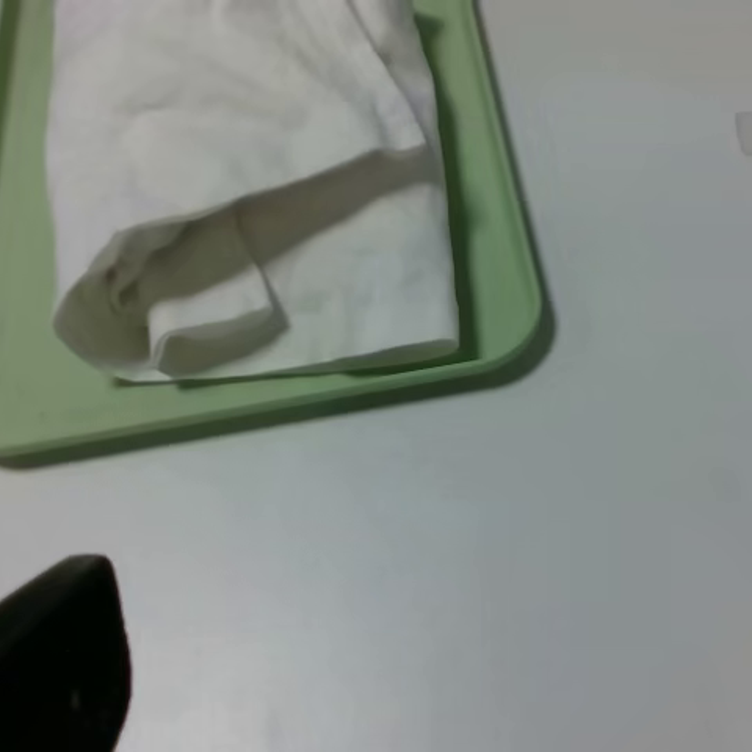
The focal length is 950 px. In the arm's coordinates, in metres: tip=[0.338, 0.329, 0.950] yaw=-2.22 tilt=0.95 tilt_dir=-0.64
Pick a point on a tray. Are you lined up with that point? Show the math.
Tray: at (502, 268)
Spot straight below the gripper: below the image
Error right in the image: about 0.007 m
Error up in the image: about 0.236 m
Image right, in the arm's axes = (cos(yaw), sin(yaw)) = (cos(-2.22), sin(-2.22)) = (-0.605, -0.797)
Image up, in the arm's axes = (-sin(yaw), cos(yaw)) = (0.797, -0.605)
Move = error right * image right + error up * image up = 0.007 * (-0.605, -0.797) + 0.236 * (0.797, -0.605) = (0.184, -0.148) m
Target = tip + move = (0.338, 0.329) + (0.184, -0.148) = (0.522, 0.181) m
Length of the move = sqrt(0.184^2 + (-0.148)^2) = 0.236 m
Lined up (within 0.02 m)? 0.236 >= 0.02, so no
